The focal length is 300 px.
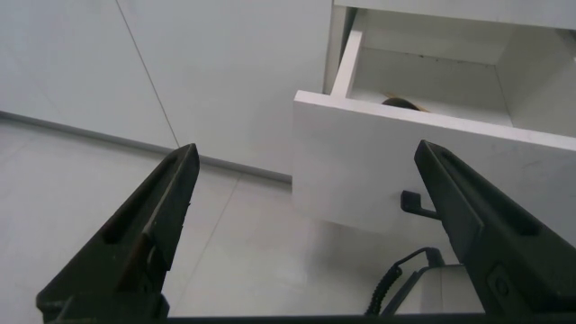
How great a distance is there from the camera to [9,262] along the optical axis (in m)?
0.732

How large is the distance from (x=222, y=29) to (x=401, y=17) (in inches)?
14.30

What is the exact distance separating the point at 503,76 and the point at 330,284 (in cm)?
57.1

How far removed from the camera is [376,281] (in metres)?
0.704

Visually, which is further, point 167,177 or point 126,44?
point 126,44

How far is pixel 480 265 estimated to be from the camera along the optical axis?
0.285 feet

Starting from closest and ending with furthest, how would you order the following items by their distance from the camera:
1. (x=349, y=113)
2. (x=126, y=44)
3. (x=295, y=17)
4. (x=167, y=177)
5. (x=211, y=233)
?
(x=167, y=177) → (x=349, y=113) → (x=295, y=17) → (x=126, y=44) → (x=211, y=233)

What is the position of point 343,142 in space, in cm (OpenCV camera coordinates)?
(5.7, -2.3, 30.1)

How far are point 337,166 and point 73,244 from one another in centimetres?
78.1

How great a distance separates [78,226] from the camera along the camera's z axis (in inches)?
31.16

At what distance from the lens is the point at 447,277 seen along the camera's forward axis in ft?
1.596

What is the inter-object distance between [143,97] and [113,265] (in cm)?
71.1

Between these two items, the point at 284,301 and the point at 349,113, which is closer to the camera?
the point at 349,113

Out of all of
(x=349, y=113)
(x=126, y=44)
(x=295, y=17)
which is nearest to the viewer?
(x=349, y=113)

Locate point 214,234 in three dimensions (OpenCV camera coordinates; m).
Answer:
(-0.194, 0.184, 0.781)

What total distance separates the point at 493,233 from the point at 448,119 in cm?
20.7

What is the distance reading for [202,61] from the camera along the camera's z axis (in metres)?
0.568

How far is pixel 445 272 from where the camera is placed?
0.495 metres

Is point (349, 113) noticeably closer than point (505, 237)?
No

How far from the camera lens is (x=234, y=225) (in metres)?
0.796

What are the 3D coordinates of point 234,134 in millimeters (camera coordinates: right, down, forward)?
(-127, -74, 703)

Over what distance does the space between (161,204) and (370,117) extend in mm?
217

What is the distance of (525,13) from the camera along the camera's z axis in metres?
0.378
